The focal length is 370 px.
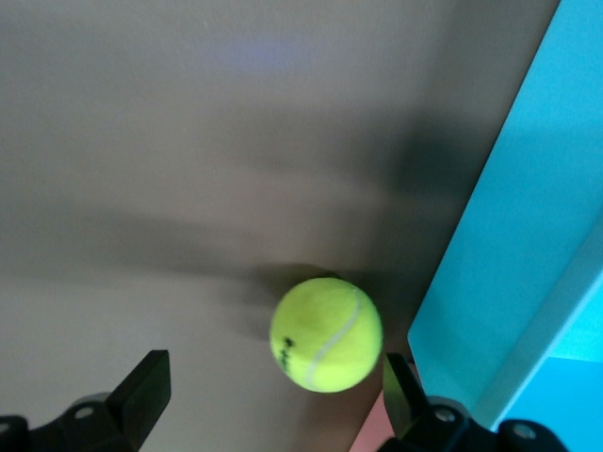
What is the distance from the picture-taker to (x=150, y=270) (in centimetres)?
21.8

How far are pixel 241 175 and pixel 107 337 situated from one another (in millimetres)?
145

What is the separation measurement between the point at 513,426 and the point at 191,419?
0.256 meters

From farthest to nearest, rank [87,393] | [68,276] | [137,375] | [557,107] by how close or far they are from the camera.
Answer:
[87,393], [68,276], [557,107], [137,375]

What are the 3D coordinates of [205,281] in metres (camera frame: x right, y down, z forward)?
(-0.061, 0.033, 0.225)

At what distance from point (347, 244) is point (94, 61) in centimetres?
16.0

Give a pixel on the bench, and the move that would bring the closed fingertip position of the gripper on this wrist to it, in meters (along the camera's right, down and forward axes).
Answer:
[188,141], offset (-0.048, -0.103, 0.021)

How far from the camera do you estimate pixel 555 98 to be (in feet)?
0.531

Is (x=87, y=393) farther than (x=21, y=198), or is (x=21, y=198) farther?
(x=87, y=393)

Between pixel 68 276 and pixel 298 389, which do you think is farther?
pixel 298 389

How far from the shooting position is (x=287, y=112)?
7.21 inches

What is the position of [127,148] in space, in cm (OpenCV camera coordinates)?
(-8.9, -4.0, 18.4)

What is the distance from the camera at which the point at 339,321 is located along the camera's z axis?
0.623ft

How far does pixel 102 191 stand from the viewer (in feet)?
0.631

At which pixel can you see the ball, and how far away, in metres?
(326, 332), 0.187 metres

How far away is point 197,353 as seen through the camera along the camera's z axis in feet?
0.828

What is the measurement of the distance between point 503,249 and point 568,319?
0.160 feet

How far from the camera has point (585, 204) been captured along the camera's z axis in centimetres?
13.5

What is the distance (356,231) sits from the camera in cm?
22.0
